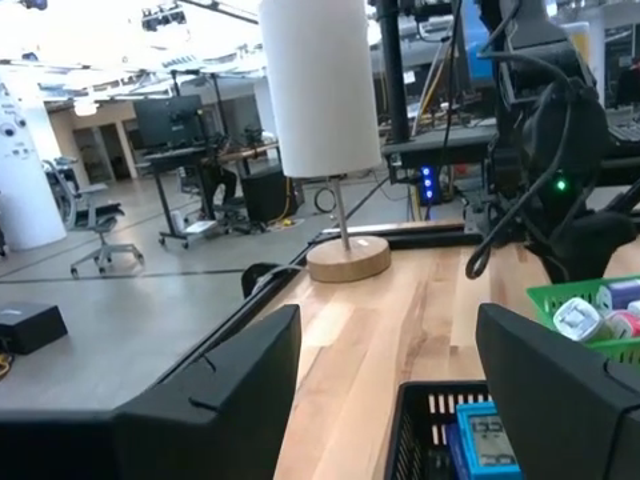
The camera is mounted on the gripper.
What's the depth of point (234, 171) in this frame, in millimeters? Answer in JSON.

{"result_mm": 4327}

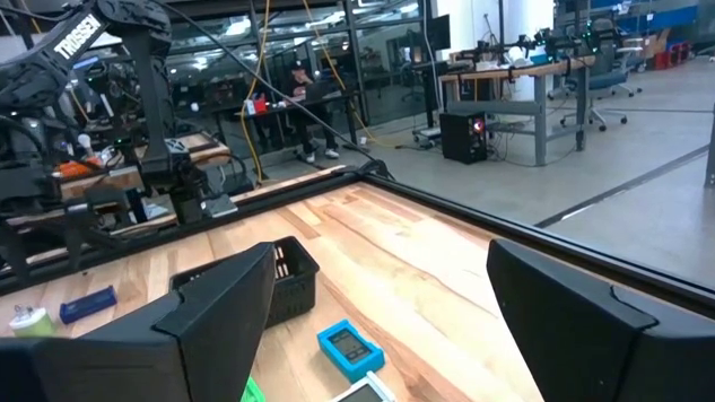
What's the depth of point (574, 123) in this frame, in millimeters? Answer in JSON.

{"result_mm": 3617}

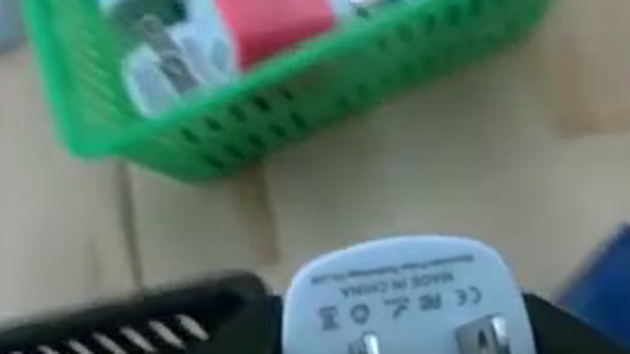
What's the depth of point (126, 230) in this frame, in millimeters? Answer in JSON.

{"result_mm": 233}

